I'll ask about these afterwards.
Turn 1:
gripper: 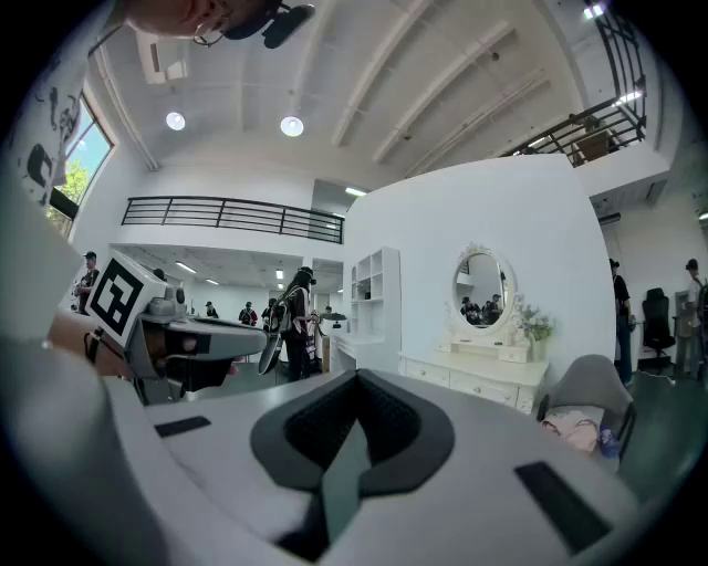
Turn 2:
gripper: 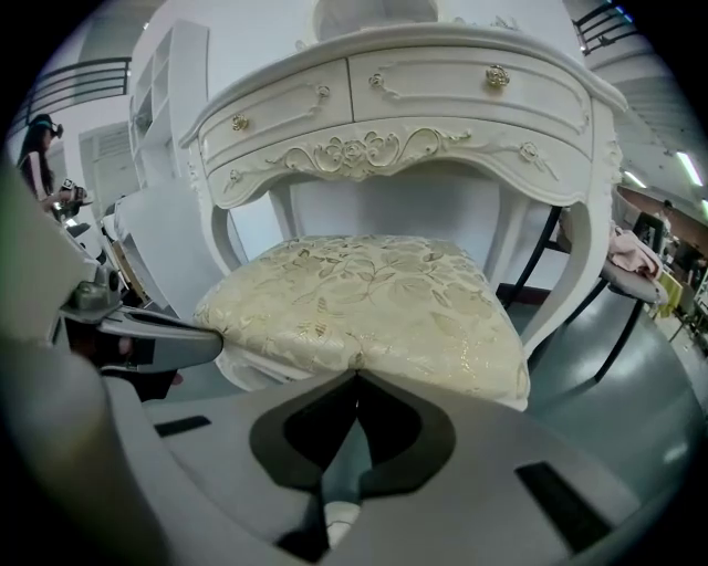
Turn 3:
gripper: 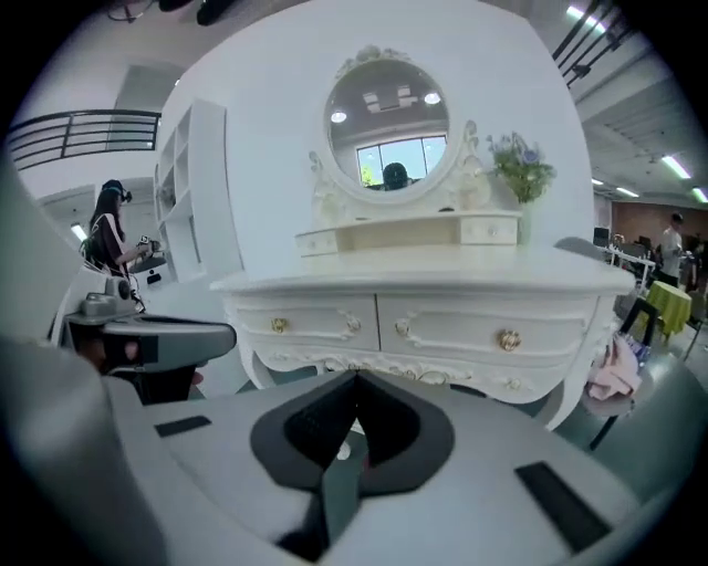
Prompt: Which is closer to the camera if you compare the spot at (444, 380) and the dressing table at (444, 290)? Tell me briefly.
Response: Should be the dressing table at (444, 290).

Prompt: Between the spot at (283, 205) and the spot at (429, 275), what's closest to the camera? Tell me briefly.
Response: The spot at (429, 275).

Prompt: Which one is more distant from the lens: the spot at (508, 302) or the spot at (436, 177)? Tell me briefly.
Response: Looks like the spot at (436, 177).

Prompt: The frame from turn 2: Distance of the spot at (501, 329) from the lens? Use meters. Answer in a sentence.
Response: Its depth is about 0.11m.

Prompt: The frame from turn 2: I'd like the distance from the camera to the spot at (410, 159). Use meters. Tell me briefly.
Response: Close to 0.20m.

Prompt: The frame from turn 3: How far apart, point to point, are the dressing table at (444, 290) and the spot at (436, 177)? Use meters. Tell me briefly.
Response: 0.48m or so.

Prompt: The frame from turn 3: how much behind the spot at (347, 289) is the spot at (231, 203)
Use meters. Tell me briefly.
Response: 0.60m farther.

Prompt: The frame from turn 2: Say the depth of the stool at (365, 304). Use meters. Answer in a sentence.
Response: Its depth is about 0.13m.

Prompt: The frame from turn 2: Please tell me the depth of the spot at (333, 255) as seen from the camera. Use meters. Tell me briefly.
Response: Depth: 0.19m.

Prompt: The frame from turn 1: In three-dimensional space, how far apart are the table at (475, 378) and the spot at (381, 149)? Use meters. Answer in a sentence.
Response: That's roughly 5.74m.

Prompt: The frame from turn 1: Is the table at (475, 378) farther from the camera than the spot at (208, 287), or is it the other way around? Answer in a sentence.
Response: I'd go with the spot at (208, 287).

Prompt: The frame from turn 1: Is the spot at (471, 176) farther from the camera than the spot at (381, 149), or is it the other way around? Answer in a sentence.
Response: The spot at (381, 149) is more distant.

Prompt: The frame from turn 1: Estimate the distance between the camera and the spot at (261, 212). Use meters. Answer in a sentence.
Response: I'd estimate 3.58m.

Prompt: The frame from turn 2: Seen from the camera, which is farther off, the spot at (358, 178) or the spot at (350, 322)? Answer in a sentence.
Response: The spot at (358, 178) is the more distant one.

